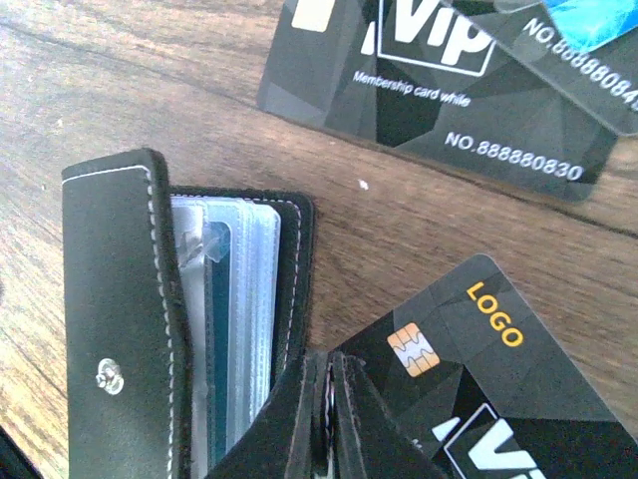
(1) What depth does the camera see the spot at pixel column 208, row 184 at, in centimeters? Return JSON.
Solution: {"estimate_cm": 12.1}
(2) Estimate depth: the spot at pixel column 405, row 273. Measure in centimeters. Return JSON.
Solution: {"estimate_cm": 9.3}
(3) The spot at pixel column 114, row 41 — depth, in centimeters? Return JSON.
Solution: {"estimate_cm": 14.1}
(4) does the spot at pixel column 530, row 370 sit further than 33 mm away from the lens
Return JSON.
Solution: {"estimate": true}
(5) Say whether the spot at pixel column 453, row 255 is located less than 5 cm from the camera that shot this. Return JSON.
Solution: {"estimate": false}
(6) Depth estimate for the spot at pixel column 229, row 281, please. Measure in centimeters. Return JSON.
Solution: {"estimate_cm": 9.2}
